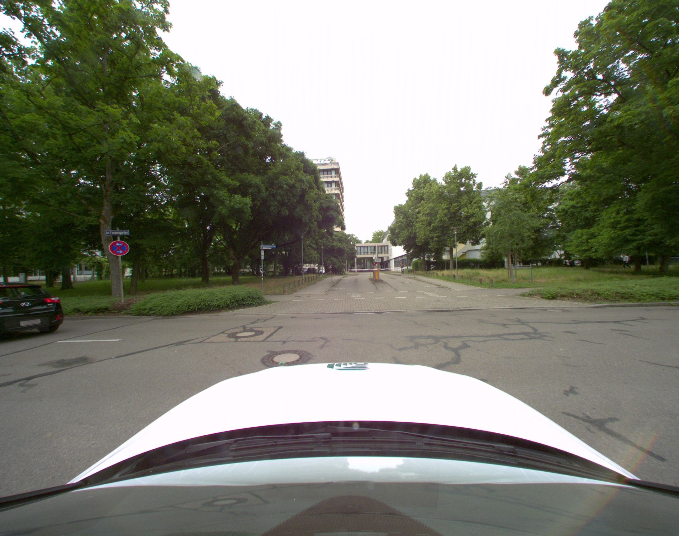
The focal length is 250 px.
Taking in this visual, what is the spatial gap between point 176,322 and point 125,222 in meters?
10.8

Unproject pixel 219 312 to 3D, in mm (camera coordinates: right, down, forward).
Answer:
(-4922, 1800, 10051)

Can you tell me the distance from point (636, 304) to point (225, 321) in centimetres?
1466

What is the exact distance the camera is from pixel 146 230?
51.4 ft

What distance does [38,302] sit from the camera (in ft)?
21.0

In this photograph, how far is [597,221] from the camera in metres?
20.4

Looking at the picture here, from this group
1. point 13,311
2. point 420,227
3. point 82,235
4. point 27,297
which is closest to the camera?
point 13,311

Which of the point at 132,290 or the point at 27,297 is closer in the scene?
the point at 27,297

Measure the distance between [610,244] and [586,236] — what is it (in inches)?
84.4

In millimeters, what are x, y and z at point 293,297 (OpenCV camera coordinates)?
(-2787, 1651, 13838)

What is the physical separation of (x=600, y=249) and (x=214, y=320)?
79.4 ft

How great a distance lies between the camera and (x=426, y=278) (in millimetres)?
24409

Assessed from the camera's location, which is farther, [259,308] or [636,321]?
[259,308]

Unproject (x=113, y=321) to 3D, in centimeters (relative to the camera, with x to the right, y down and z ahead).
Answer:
(-810, 190, 893)

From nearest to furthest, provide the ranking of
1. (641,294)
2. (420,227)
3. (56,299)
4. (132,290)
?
(56,299)
(641,294)
(132,290)
(420,227)

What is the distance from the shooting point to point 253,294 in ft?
37.1

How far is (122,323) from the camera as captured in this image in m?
8.42

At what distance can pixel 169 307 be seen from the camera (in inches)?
382

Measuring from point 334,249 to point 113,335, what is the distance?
3612 cm

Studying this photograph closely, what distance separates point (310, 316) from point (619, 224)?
22537mm

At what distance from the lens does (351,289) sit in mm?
16840

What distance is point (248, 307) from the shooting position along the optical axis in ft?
35.7
